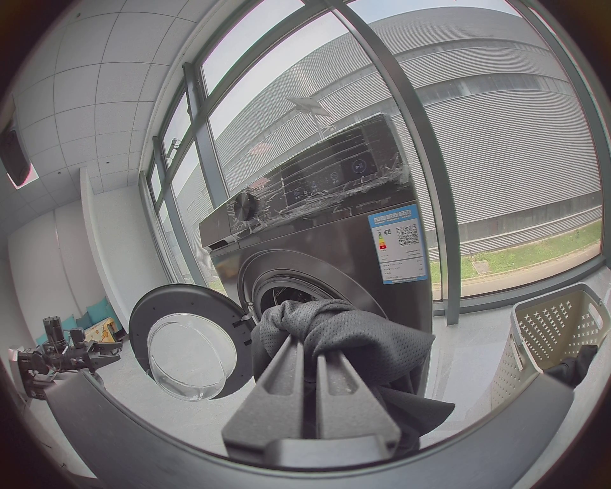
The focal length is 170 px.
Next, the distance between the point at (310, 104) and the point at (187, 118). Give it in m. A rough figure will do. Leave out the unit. 1.60
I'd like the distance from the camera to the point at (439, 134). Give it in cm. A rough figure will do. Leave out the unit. 51
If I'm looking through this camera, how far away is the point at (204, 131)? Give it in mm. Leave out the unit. 1241
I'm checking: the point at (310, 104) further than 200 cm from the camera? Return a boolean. False
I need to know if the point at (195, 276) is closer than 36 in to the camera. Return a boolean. False
